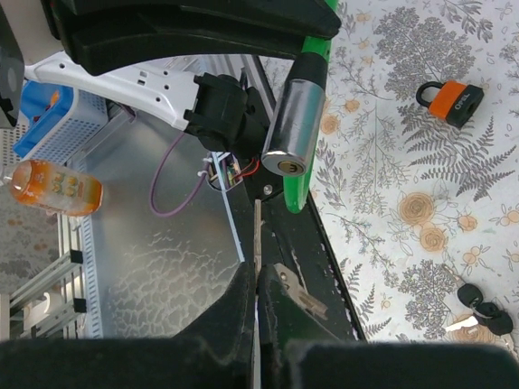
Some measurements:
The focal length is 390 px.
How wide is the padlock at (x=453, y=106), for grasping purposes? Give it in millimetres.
43 mm.

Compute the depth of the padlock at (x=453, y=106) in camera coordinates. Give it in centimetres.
43.7 cm.

